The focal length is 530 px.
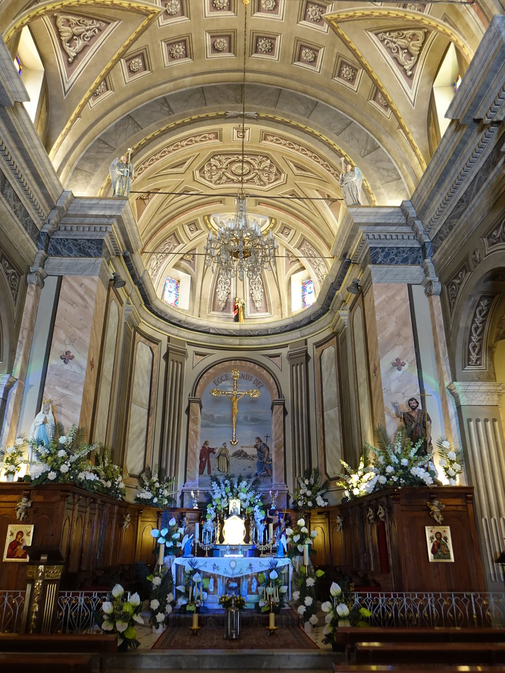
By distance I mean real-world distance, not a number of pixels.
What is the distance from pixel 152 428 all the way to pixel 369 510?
8.01 metres

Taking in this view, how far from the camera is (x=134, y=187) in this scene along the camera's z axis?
15.2m

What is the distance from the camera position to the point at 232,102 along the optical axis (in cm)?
1459

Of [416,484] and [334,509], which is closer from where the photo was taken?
[416,484]

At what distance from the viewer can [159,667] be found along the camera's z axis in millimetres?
7254

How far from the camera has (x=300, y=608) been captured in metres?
9.48

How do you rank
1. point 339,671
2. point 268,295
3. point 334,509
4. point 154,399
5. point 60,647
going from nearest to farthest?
point 339,671, point 60,647, point 334,509, point 154,399, point 268,295

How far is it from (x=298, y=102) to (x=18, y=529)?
1223 cm

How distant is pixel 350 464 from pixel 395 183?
741cm

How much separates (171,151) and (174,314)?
5.35m

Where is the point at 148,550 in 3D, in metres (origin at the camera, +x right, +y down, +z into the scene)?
(-2.82, 5.82, 14.52)

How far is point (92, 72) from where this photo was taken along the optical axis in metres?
12.3

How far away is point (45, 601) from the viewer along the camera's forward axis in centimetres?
708

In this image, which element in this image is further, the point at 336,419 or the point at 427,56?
the point at 336,419

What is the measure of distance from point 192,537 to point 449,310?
9086mm

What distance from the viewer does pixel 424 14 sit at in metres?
10.4

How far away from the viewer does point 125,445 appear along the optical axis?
14797 millimetres

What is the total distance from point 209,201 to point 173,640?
13.5 m

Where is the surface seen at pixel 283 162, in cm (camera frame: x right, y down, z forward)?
(93, -532, 1631)

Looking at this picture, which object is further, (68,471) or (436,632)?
(68,471)

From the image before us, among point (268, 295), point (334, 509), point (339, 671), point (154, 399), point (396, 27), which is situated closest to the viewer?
point (339, 671)

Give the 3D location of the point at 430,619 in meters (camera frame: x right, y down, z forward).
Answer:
(2.60, 4.13, 7.80)

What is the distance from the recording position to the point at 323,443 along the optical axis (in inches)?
643
